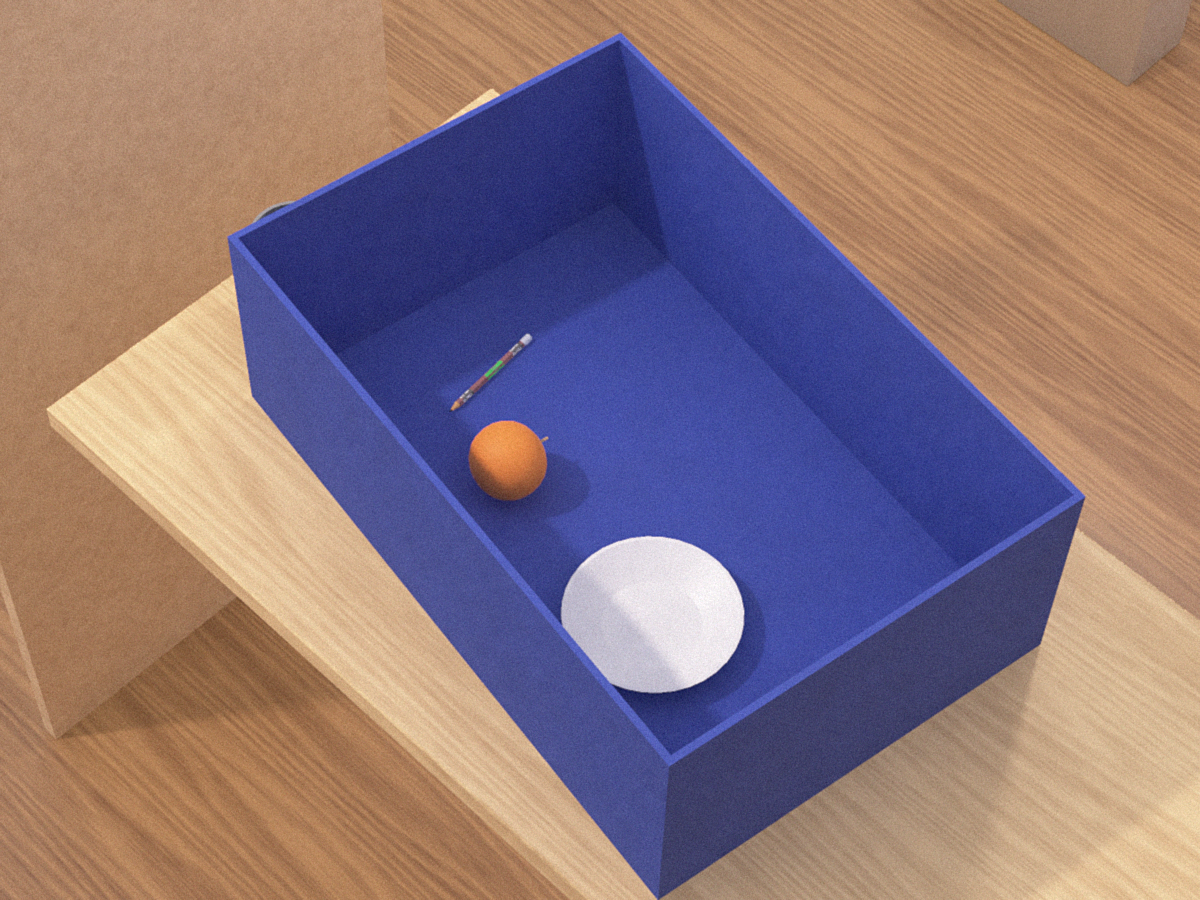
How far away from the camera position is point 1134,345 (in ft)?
11.076

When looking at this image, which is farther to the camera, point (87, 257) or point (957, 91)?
point (957, 91)

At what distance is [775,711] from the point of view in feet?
6.237

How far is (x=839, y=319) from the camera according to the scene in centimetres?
217.0

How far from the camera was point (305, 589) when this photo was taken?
86.10 inches

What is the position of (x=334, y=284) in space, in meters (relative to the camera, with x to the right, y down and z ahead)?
(-0.230, -0.143, 2.249)

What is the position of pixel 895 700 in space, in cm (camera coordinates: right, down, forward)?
(23.3, 19.7, 204.4)

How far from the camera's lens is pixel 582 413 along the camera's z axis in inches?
90.30

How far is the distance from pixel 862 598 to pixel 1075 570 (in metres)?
0.187

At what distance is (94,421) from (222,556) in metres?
0.187

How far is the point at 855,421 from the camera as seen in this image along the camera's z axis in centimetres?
223.8

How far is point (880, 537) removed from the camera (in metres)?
2.224

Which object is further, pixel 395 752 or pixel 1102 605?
pixel 395 752

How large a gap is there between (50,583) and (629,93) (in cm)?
92.2

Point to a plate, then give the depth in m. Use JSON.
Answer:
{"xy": [654, 613], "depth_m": 2.171}

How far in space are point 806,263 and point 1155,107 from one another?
1.601 m

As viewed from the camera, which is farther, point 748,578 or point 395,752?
point 395,752

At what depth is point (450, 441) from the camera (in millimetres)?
2273
